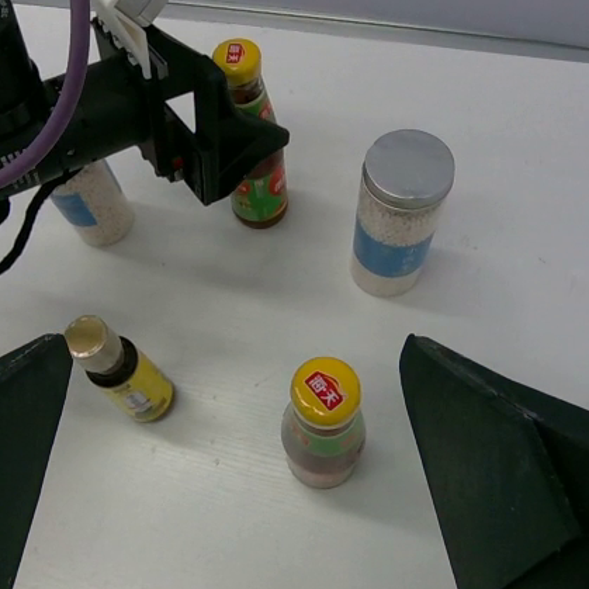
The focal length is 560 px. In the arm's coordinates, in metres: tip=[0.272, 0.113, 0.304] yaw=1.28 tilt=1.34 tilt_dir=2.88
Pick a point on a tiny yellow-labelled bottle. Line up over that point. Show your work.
Tiny yellow-labelled bottle: at (125, 373)
Going straight down, the gripper lands at: (288, 481)
Gap right in the image ≈ -0.097 m
Gap up in the image ≈ 0.056 m
Image right, in the arm's axes = (cos(yaw), sin(yaw)) = (cos(1.28), sin(1.28)) = (0.287, 0.958)
Image up, in the arm's axes = (-sin(yaw), cos(yaw)) = (-0.958, 0.287)
Move = gap right × image right + gap up × image up = -0.097 × (0.287, 0.958) + 0.056 × (-0.958, 0.287) = (-0.081, -0.077) m
Goal = tip + move = (0.272, 0.113) + (-0.081, -0.077) = (0.191, 0.036) m
Length of the move = √((-0.081)² + (-0.077)²) = 0.112 m
Lined up already (within 0.02 m)? 0.112 ≥ 0.02, so no
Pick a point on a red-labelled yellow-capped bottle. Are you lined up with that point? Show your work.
Red-labelled yellow-capped bottle: at (324, 428)
Going straight down, the gripper lands at: (288, 481)
Gap right in the image ≈ 0.025 m
Gap up in the image ≈ 0.002 m
Image right, in the arm's axes = (cos(yaw), sin(yaw)) = (cos(1.28), sin(1.28)) = (0.287, 0.958)
Image up, in the arm's axes = (-sin(yaw), cos(yaw)) = (-0.958, 0.287)
Move = gap right × image right + gap up × image up = 0.025 × (0.287, 0.958) + 0.002 × (-0.958, 0.287) = (0.005, 0.025) m
Goal = tip + move = (0.272, 0.113) + (0.005, 0.025) = (0.277, 0.138) m
Length of the move = √(0.005² + 0.025²) = 0.025 m
Lined up (within 0.02 m)? 0.025 ≥ 0.02, so no
